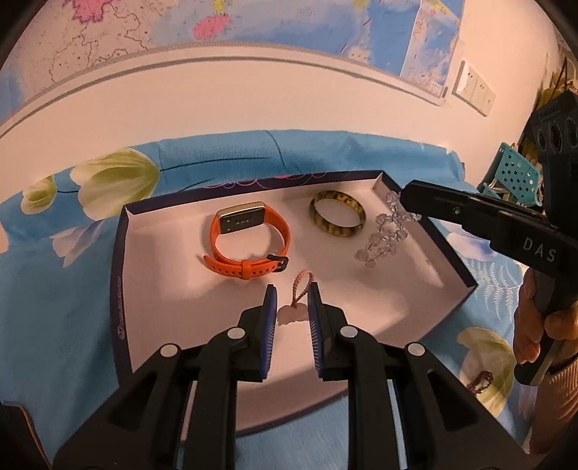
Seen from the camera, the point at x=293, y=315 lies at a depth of 12.4cm.
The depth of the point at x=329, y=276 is 18.0cm.
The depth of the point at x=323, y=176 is 23.3cm.
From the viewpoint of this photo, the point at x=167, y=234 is 17.5cm away.
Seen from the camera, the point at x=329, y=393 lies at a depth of 11.8cm.
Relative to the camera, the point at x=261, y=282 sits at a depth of 16.5cm.
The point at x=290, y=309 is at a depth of 12.5cm.
